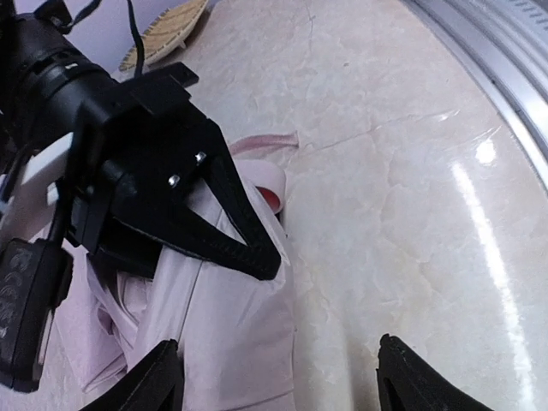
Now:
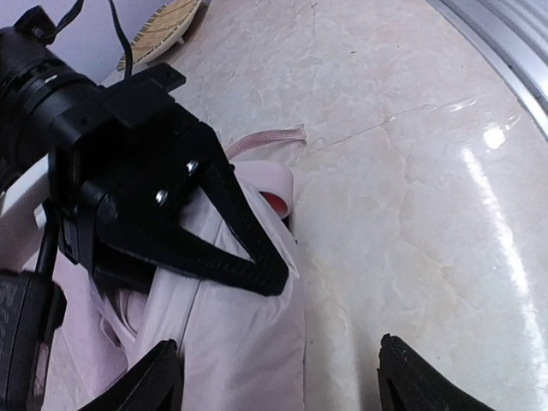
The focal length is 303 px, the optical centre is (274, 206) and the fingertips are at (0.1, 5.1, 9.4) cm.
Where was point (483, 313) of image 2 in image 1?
[456, 307]
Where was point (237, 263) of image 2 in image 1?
[237, 246]
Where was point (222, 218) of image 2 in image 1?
[222, 208]
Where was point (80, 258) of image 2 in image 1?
[84, 238]
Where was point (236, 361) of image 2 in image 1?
[233, 340]
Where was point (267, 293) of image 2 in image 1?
[262, 277]
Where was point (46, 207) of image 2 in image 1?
[59, 185]
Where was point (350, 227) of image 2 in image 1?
[335, 224]
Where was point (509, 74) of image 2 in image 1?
[490, 89]
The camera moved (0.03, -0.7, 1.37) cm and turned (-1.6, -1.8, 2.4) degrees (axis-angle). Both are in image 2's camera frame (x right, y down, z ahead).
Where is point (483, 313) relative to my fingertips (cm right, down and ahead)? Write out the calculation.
Match in image 1: (456, 307)
Lens distortion: too large to triangulate
Depth: about 11.0 cm
Right of the camera: about 9.6 cm
Down from the camera: about 5.0 cm
From the fingertips = (right, down, depth) - fingertips = (9.6, 5.0, 11.0) - (0.1, 5.1, 9.4) = (9.5, -0.1, 1.6) cm
Between the fingers? no
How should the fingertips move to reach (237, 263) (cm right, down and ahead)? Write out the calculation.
Match in image 1: (237, 246)
Lens distortion: small
Corrected for the turn = (237, 246) rotated by (1.6, 1.8, -2.4) degrees = (248, 239)
Shift in y = 239 - 263 = -24 px
Pixels from centre = 239 - 206 = 33 px
Depth = (focal length * move down - pixels from centre * move ahead) / shift = (303 * (-0.7) - 33 * 1.37) / (-24) = (-212.1 - 45.21) / (-24) = -257.31 / (-24) = 10.7 cm
Right of the camera = (x - centre x) * depth / focal length = (237 - 274) * 10.7 / 303 = -1.3 cm
Down from the camera = (y - centre y) * depth / focal length = (263 - 206) * 10.7 / 303 = 2.0 cm
From the fingertips = (right, down, depth) - fingertips = (-1.3, 2.0, 10.7) - (0.1, 5.1, 9.4) = (-1.4, -3.1, 1.3) cm
Between the fingers? no
